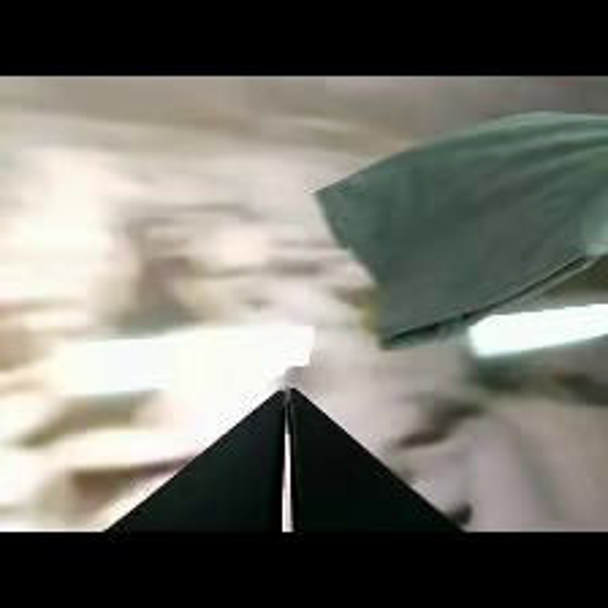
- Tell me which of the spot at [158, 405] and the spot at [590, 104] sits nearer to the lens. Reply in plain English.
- The spot at [158, 405] is closest.
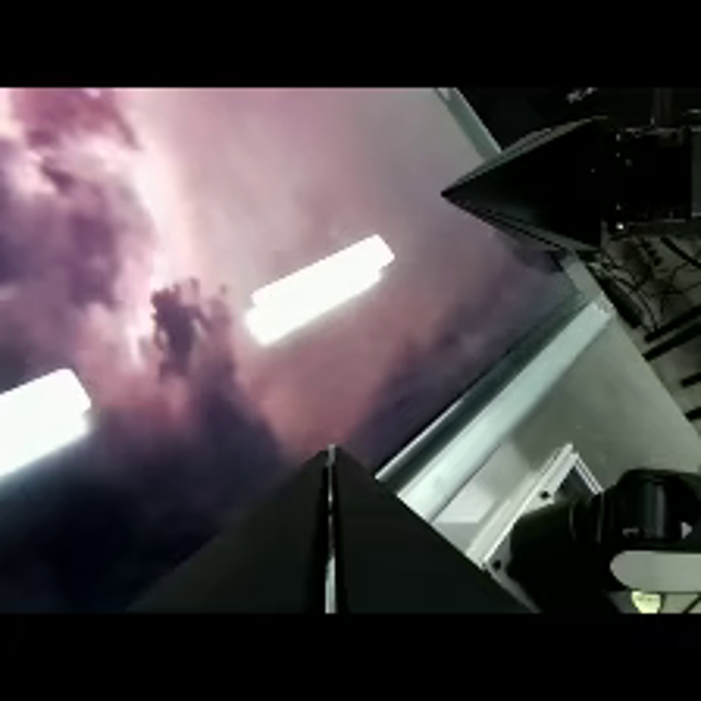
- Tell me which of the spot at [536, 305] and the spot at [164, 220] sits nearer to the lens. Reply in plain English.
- The spot at [164, 220] is closest.
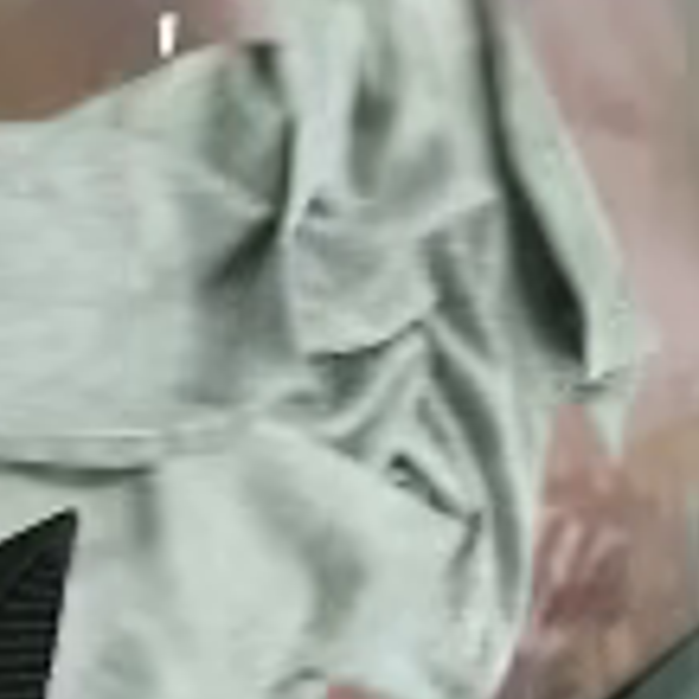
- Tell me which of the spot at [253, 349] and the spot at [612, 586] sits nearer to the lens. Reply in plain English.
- The spot at [253, 349] is closest.
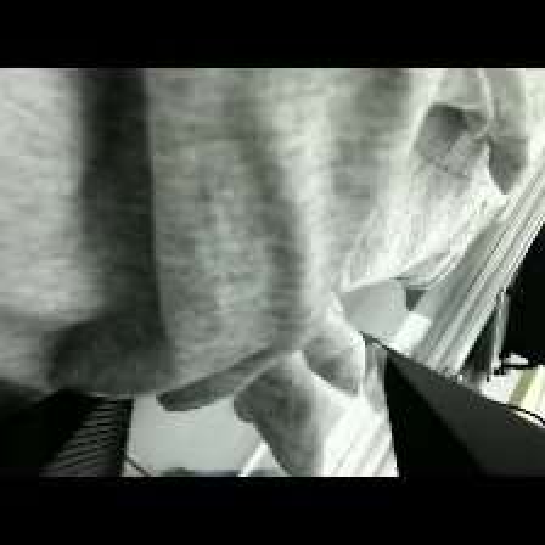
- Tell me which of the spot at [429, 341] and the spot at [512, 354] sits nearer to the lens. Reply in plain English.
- The spot at [429, 341] is closest.
